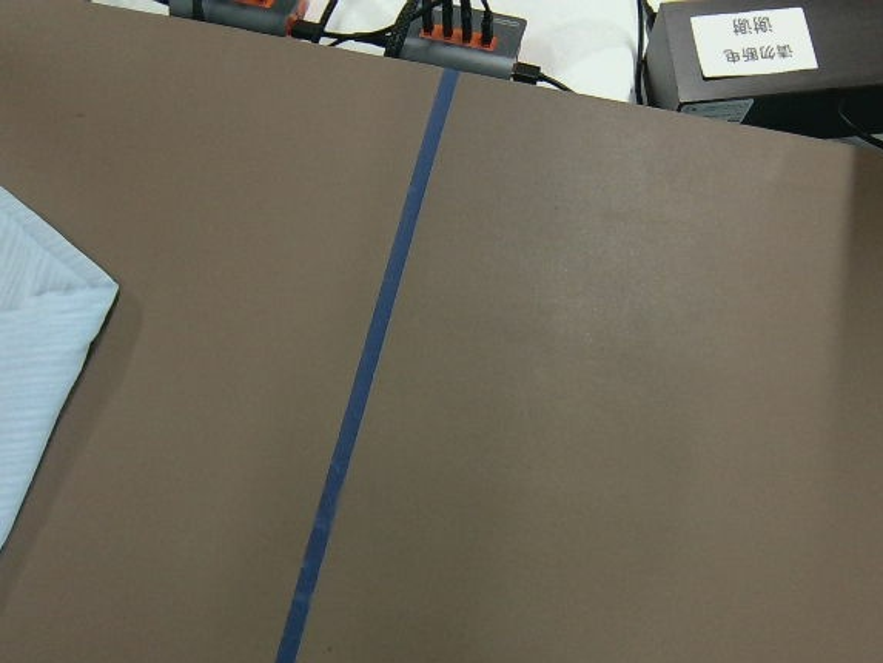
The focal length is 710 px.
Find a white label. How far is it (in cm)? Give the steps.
Position in the image: (758, 42)
Opposite edges: (696, 48), (810, 38)
Size in pixels = sqrt((810 - 696)**2 + (48 - 38)**2) = 114 px
Real size ~ 8.0 cm
Distance from the camera = focal length * real size / size in pixels = 710 * 8.0 / 114 = 49.8 cm
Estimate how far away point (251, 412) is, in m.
0.40
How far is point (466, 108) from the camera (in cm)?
43.9
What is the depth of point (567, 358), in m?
0.40
